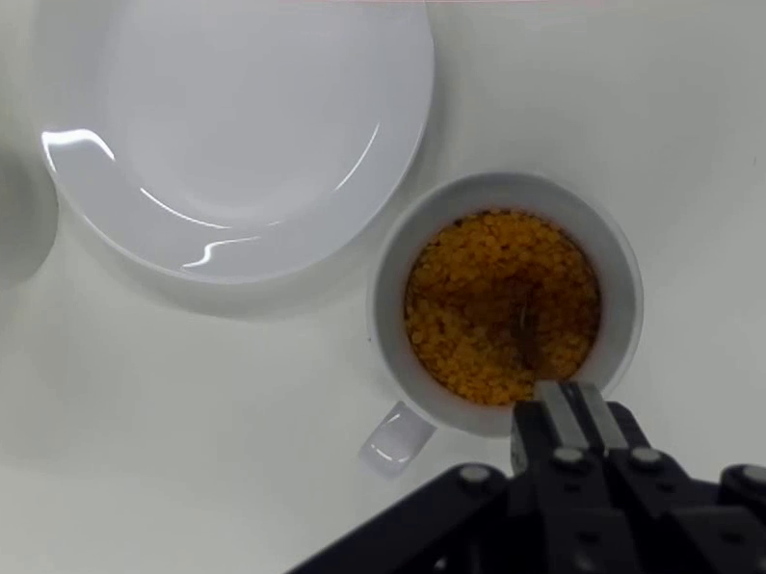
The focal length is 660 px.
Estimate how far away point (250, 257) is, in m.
0.314
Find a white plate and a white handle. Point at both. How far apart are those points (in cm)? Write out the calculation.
White plate: pixel (231, 112), depth ≈ 31.2 cm
White handle: pixel (398, 439), depth ≈ 31.2 cm
Offset in the image plane ≈ 17.4 cm
Depth offset = 31.2 − 31.2 = 0.0 cm
Distance = √(offset in the image plane² + depth offset²) = √(17.4² + 0.0²) = 17.4 cm
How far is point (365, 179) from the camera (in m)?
0.307
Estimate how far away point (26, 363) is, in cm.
32.9
